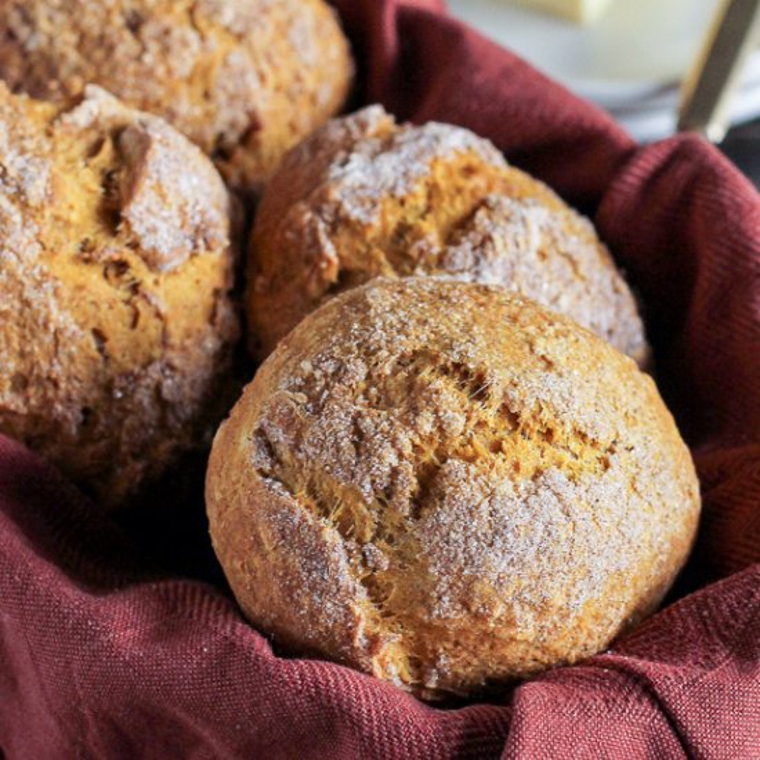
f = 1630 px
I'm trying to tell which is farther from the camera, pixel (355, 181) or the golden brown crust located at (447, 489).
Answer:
pixel (355, 181)
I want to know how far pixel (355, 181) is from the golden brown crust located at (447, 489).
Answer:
around 8.2 cm
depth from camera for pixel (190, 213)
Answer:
around 31.5 cm
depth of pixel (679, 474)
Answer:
around 28.6 cm
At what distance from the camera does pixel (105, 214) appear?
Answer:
around 31.1 cm
